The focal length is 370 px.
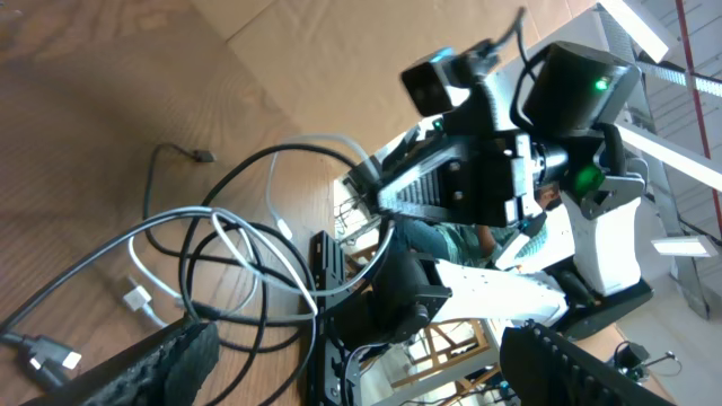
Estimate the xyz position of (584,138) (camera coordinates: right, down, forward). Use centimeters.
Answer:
(18.8, -5.6, 31.0)

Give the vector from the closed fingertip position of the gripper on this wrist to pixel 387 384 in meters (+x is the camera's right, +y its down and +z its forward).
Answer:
(0.133, 1.006, 2.009)

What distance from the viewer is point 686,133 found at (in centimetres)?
312.6

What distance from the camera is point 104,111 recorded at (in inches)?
14.58

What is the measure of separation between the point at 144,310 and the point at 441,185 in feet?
0.81

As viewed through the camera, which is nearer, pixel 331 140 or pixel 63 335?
pixel 63 335

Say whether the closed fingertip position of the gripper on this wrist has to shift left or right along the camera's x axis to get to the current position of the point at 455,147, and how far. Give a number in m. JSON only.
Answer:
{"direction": "right", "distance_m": 0.063}

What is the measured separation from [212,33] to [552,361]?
0.87 metres

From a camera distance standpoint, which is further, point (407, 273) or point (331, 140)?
point (331, 140)

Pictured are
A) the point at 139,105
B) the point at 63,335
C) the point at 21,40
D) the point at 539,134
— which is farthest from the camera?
the point at 139,105

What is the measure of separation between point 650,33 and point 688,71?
2.270ft

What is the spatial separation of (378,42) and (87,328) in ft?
2.39

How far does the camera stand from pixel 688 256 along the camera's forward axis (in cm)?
363.1

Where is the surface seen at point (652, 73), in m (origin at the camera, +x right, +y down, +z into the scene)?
(2.393, -1.081, 3.011)

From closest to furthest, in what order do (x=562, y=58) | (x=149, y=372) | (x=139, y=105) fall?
(x=149, y=372) → (x=562, y=58) → (x=139, y=105)

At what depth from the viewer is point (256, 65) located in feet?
2.63

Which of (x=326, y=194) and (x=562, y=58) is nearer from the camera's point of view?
(x=562, y=58)

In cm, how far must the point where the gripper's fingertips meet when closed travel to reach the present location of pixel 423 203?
16.4

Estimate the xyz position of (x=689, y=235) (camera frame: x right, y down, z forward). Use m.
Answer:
(3.222, 0.310, 3.591)

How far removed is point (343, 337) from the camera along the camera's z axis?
43.6cm

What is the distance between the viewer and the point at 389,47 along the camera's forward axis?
2.610 feet

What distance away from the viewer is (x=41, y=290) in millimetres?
222

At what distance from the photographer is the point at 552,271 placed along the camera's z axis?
20.11 inches

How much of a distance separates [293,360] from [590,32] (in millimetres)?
3667

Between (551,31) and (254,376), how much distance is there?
862mm

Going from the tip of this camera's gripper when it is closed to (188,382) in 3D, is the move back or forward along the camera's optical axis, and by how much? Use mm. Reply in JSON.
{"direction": "back", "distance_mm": 27}

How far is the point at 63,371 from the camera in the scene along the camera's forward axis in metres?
0.22
